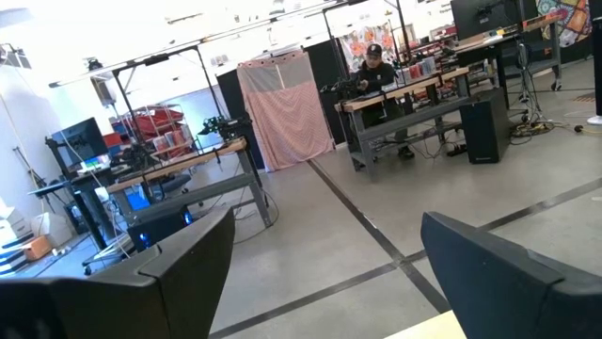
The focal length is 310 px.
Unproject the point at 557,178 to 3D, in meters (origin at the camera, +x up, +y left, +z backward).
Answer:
(-0.059, -1.797, -2.180)

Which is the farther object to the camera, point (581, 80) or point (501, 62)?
point (581, 80)

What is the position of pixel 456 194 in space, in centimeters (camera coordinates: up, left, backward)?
(-19.2, -118.0, -241.4)

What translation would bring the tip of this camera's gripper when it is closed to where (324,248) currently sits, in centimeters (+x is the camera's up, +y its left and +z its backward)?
(-55.3, -11.0, -213.9)

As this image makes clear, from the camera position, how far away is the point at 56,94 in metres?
3.72

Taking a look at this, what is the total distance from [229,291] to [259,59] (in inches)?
149.01

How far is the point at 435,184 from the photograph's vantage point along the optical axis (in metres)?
2.72

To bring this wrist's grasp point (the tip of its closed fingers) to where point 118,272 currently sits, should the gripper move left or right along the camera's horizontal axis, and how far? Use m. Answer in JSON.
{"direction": "left", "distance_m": 0.049}

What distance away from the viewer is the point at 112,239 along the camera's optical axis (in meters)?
3.46

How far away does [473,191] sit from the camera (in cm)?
237.9

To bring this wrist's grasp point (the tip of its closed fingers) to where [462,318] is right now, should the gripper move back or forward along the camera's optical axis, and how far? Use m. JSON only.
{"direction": "back", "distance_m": 0.023}

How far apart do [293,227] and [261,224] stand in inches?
17.49

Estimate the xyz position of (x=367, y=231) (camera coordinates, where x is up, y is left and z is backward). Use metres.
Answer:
(-0.458, -0.449, -2.304)

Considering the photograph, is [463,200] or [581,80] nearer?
[463,200]

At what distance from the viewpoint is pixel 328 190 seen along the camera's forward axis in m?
3.43

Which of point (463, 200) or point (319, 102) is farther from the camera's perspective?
point (319, 102)

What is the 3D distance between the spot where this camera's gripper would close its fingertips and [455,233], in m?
0.04

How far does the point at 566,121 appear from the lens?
3115 mm

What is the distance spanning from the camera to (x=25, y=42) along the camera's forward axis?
3.57m

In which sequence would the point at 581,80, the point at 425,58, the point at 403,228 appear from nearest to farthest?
the point at 403,228 → the point at 425,58 → the point at 581,80

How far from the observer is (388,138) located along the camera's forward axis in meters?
3.54

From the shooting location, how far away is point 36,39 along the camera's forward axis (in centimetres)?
363.1

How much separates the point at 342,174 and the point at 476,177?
1564 mm

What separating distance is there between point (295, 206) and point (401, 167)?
49.39 inches

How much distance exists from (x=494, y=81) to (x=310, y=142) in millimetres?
2776

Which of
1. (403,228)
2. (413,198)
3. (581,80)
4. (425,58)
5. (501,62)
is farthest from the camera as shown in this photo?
(581,80)

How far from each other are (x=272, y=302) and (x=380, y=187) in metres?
1.65
